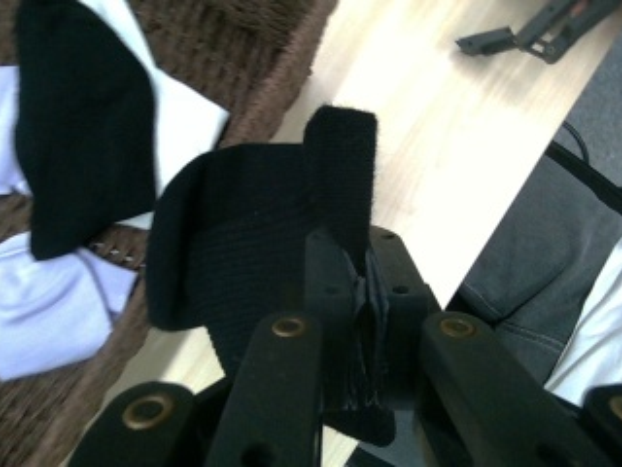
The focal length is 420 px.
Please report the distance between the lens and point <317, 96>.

12.6 in or so.

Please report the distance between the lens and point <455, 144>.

13.5 in or so.

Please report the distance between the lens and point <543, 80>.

14.0 in or so.

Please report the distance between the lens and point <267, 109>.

8.2 in or so.

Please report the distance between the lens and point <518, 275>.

18.1 in or so.

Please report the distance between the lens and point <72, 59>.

9.8 in or so.

